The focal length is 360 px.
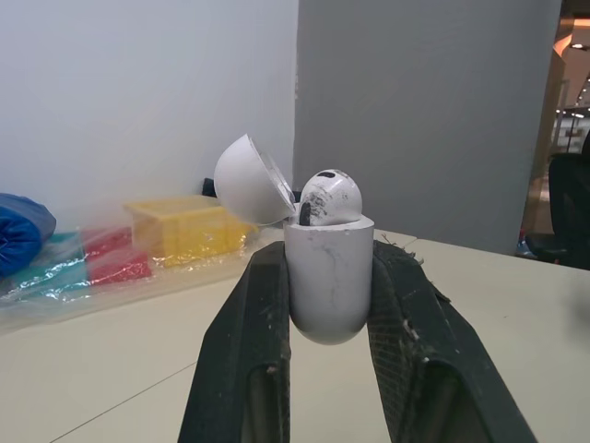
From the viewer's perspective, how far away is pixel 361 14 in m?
0.81

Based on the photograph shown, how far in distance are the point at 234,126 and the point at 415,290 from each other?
0.79 meters

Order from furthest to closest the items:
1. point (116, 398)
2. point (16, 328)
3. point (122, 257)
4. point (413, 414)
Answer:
point (122, 257) → point (16, 328) → point (116, 398) → point (413, 414)

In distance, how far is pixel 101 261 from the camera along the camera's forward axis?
1.494 ft

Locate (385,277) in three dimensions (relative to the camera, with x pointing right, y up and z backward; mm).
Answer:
(19, -11, -75)

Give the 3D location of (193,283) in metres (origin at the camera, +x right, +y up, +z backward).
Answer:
(-0.134, -0.079, -0.469)

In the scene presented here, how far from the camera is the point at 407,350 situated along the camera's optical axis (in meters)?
0.06

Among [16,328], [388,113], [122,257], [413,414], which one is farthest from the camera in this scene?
[388,113]

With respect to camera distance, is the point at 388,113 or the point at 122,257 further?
the point at 388,113

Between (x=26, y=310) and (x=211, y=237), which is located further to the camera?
(x=211, y=237)

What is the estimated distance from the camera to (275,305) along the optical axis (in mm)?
68

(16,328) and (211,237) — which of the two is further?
(211,237)

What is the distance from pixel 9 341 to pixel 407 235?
0.68 meters

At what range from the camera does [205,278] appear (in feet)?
1.58

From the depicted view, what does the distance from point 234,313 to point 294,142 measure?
916 mm

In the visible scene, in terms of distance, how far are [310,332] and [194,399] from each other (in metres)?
0.03

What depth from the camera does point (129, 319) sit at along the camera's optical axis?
0.37 m

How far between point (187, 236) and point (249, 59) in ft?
1.60

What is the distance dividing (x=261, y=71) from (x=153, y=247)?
1.738ft

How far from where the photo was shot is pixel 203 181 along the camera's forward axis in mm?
773

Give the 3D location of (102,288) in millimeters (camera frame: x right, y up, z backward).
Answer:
(-231, -79, -428)

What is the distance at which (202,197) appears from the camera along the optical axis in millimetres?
643

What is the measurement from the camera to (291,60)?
0.91 m
